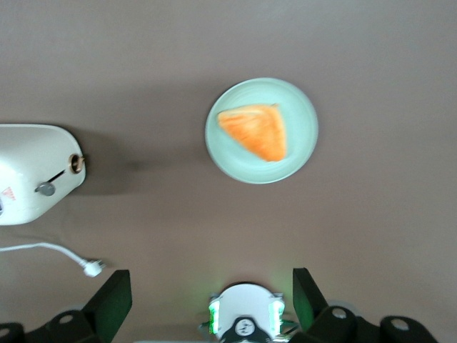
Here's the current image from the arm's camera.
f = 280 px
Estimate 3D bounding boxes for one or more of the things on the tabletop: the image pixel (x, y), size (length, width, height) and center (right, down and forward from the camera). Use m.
1. light green plate: [299, 114], [0.204, 0.195, 0.018], [0.062, -0.071, 0.518] m

